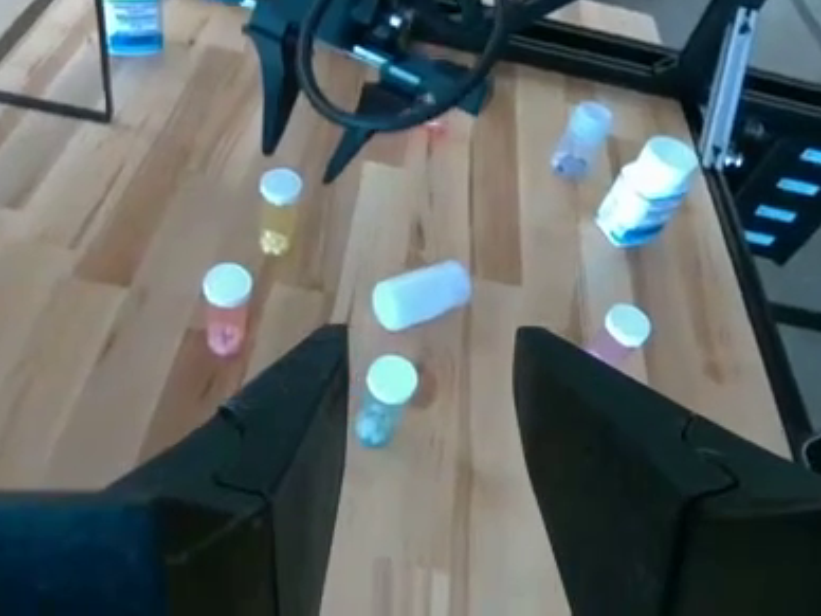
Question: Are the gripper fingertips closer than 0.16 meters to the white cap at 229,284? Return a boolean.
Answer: false

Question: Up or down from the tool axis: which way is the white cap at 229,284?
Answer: down

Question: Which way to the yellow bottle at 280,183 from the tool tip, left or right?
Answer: left

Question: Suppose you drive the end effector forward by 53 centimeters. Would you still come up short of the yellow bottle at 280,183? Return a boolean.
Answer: false

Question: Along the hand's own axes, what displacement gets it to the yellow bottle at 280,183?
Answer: left by 0.076 meters, down by 0.060 meters, forward by 0.330 meters

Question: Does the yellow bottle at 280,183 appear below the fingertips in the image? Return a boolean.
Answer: false

